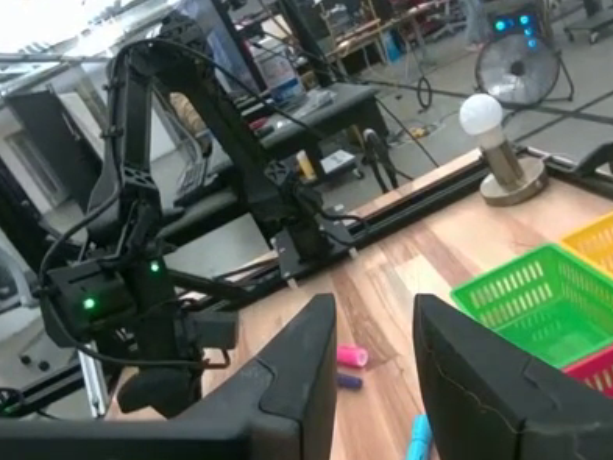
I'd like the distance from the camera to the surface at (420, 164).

I'd estimate 341.3 centimetres.

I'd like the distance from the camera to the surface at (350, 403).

I'd estimate 50.7 centimetres.

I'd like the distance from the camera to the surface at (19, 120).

I'd estimate 364.6 centimetres.

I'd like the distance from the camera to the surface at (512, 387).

I'd estimate 6.5 centimetres.

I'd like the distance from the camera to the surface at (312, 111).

I'd estimate 131.0 centimetres.

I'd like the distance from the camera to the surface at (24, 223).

I'd estimate 73.3 centimetres.

